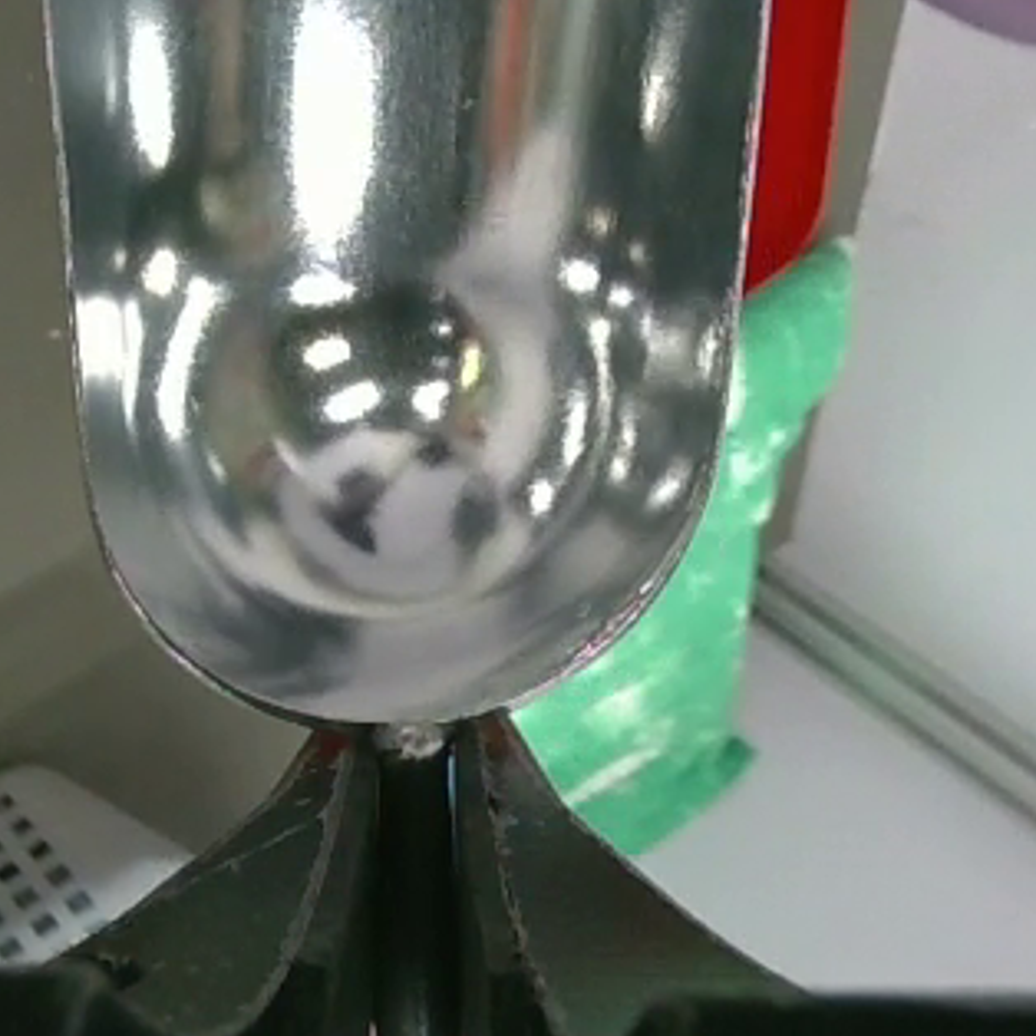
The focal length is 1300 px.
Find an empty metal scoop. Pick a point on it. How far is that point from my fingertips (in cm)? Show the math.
Where the fingertips would meet: pixel (422, 724), depth ≈ 14.9 cm
Empty metal scoop: pixel (394, 242), depth ≈ 11.4 cm
Ahead = object depth - fingertip depth = 11.4 - 14.9 = -3.5 cm
Right of the fingertips ≈ -0.2 cm
Down from the fingertips ≈ -4.7 cm
Distance = √(ahead² + right² + down²) = √((-3.5)² + (-0.2)² + (-4.7)²) = 5.9 cm
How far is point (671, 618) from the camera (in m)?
0.62
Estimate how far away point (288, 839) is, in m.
0.10
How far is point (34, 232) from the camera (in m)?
0.32
